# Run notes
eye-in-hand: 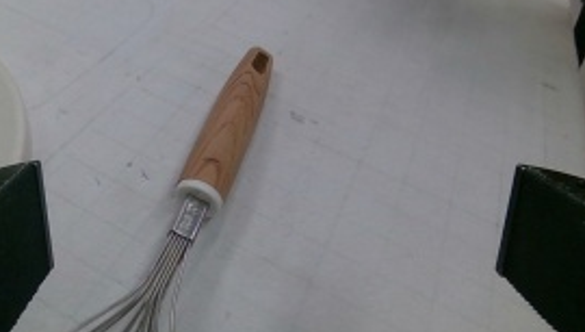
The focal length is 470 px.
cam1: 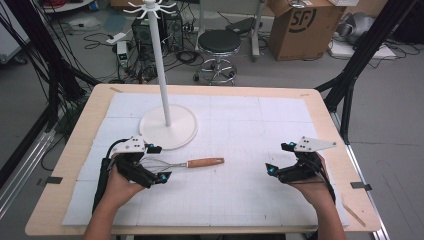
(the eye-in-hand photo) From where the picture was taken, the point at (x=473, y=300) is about 21 cm away.
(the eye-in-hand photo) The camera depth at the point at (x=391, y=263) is 21 cm.
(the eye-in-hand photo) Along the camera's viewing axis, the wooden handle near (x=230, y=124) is 21 cm out.
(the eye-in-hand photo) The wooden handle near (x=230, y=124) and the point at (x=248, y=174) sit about 3 cm from each other.
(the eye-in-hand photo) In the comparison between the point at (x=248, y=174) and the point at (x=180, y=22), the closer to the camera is the point at (x=248, y=174).
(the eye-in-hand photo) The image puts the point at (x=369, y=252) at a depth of 21 cm.
